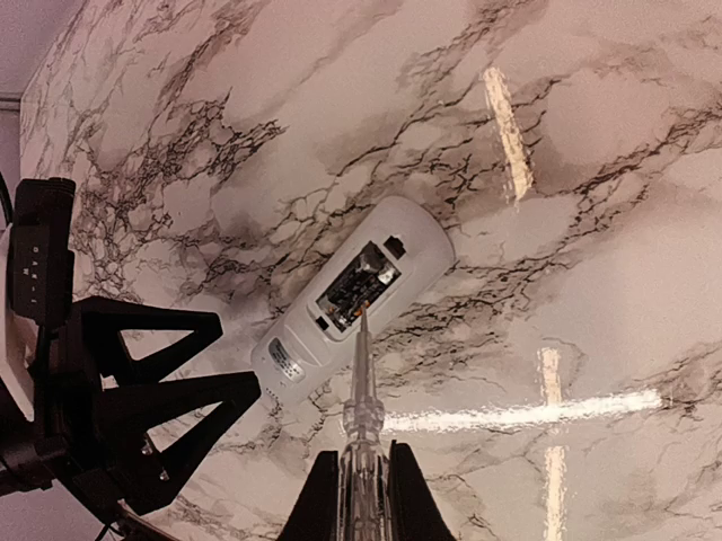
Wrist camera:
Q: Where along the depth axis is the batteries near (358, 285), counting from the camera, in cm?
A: About 18.5 centimetres.
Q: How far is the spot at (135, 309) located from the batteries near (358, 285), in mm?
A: approx 120 millimetres
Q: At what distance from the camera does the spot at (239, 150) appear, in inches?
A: 9.2 inches.
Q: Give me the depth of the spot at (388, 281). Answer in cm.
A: About 17.8 centimetres from the camera.
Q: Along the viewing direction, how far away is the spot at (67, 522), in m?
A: The spot at (67, 522) sits about 0.477 metres away.
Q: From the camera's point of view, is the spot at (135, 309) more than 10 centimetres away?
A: yes
